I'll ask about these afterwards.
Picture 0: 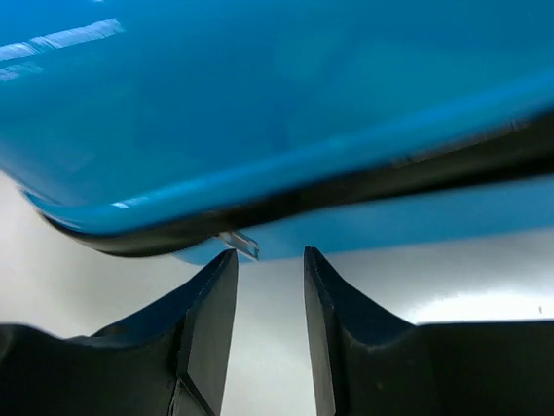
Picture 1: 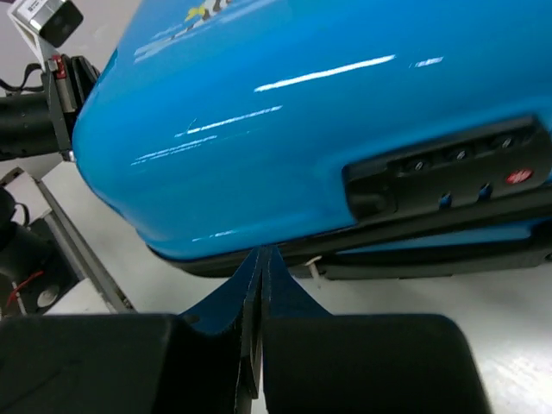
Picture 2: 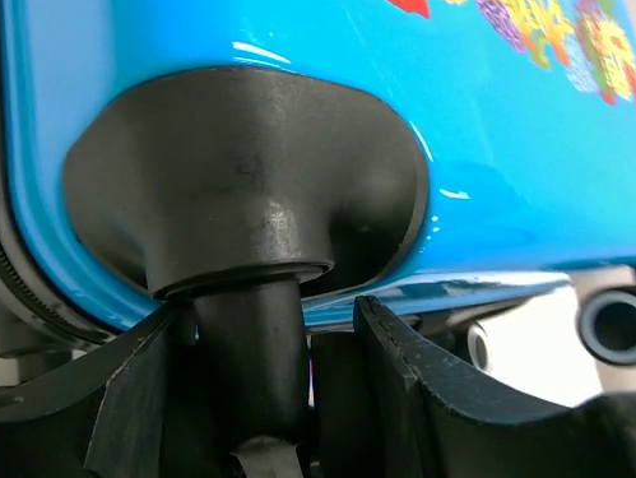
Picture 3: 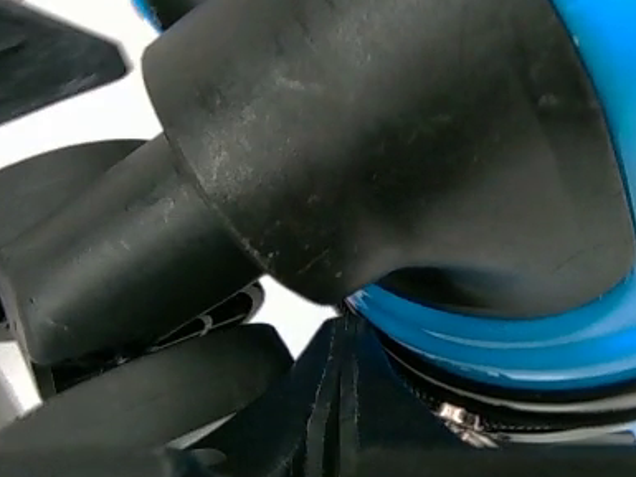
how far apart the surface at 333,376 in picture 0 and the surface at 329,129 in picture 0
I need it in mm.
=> It comes to 93 millimetres.
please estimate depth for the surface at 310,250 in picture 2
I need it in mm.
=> The surface at 310,250 in picture 2 sits about 111 millimetres away.
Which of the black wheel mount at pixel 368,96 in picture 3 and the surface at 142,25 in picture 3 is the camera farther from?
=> Farther: the surface at 142,25 in picture 3
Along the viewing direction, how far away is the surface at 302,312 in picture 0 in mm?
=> Around 258 millimetres.
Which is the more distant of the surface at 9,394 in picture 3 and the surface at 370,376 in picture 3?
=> The surface at 9,394 in picture 3 lies farther out.
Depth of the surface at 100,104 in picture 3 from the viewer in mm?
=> The camera is 483 millimetres from the surface at 100,104 in picture 3.
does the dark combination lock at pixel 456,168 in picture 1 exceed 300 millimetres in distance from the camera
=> nope
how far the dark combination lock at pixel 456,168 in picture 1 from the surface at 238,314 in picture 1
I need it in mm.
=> 126 millimetres
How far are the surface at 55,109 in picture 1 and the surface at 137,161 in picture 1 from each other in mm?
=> approx 173 millimetres
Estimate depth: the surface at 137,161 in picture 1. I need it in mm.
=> Approximately 180 millimetres.
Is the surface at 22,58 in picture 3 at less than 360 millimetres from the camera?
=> yep
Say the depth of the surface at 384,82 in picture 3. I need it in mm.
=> Roughly 81 millimetres.
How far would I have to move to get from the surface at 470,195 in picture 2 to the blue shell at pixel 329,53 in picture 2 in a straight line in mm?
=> Just about 68 millimetres.
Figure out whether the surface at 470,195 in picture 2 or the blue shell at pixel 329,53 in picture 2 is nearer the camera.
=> The blue shell at pixel 329,53 in picture 2 is nearer.
